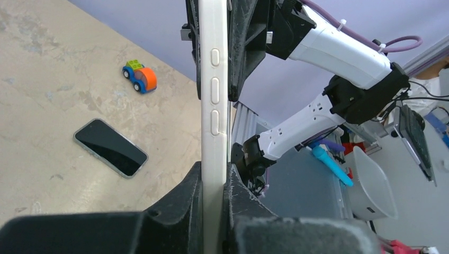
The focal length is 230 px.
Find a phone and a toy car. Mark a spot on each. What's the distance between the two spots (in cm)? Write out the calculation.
Phone: pixel (98, 138), depth ≈ 49.2 cm
Toy car: pixel (141, 75), depth ≈ 61.4 cm
Difference in the image plane ≈ 17.3 cm
Depth difference = 61.4 - 49.2 = 12.2 cm
Total distance = √(difference in the image plane² + depth difference²) = √(17.3² + 12.2²) = 21.2 cm
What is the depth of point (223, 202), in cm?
8.2
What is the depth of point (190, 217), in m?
0.064
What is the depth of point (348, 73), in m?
0.356
